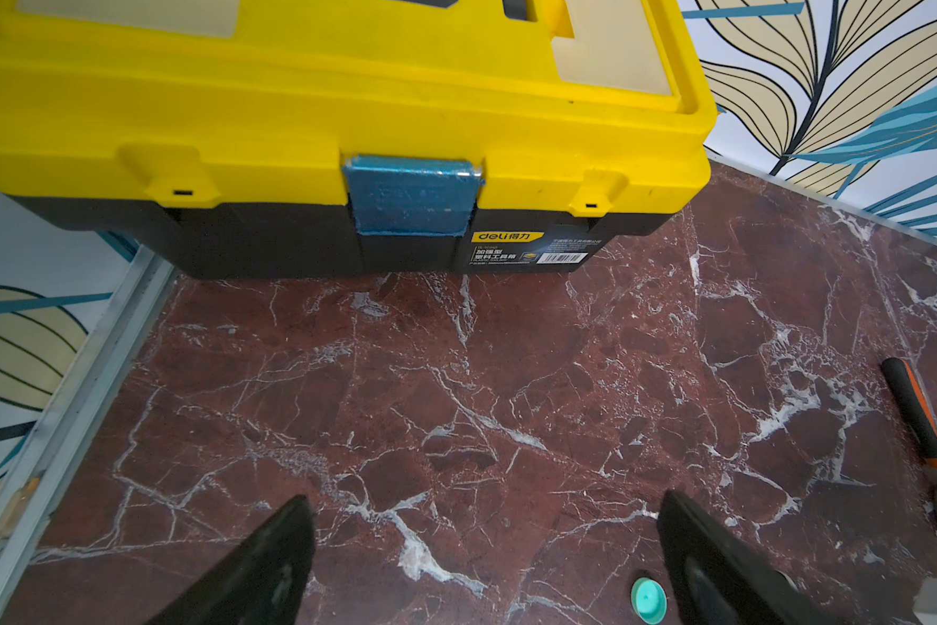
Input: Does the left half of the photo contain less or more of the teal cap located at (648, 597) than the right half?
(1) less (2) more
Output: 1
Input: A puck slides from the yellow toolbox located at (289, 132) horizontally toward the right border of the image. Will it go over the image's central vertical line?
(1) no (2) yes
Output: 2
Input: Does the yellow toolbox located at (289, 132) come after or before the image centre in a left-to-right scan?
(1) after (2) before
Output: 2
